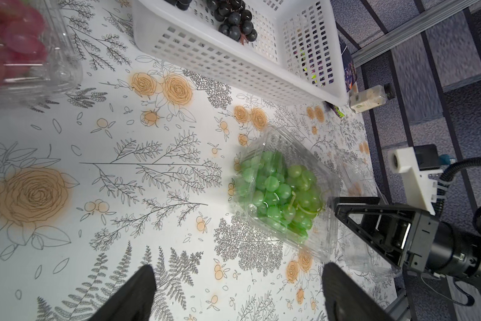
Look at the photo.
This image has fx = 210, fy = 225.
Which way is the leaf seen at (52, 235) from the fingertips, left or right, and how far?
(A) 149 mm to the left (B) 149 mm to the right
A

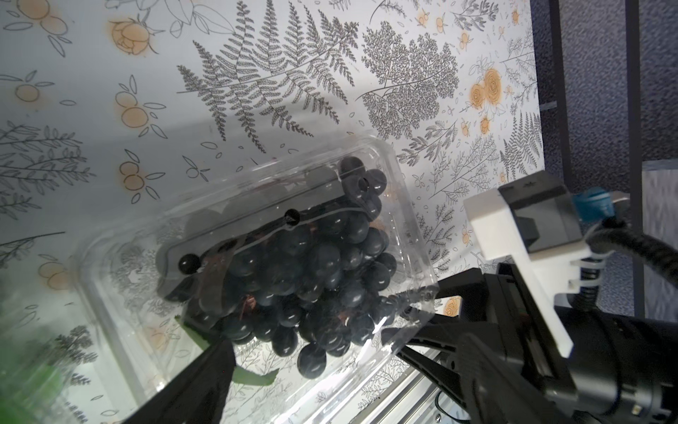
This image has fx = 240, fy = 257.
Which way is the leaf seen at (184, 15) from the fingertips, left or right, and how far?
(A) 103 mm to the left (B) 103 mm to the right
A

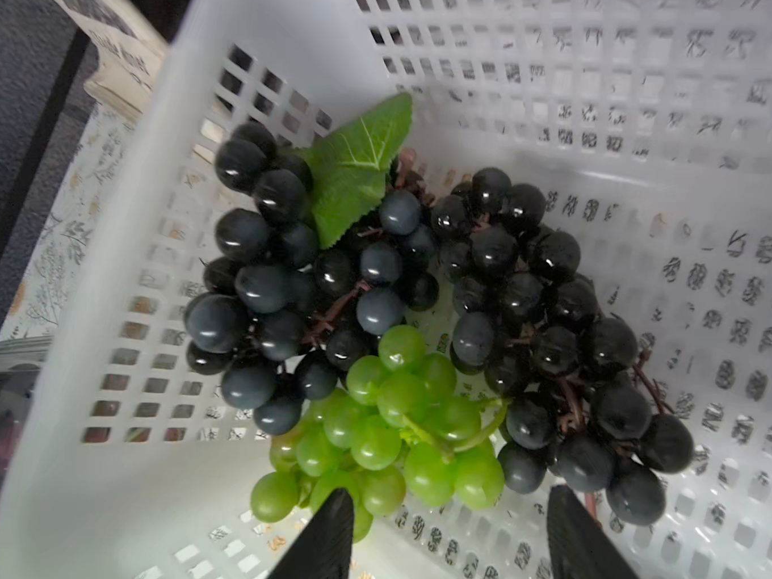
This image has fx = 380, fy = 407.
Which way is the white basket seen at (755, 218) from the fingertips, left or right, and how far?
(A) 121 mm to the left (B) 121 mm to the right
B

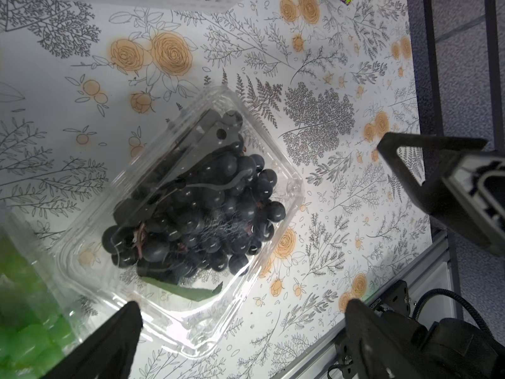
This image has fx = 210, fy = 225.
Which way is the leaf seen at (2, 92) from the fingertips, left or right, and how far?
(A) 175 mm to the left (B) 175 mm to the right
A

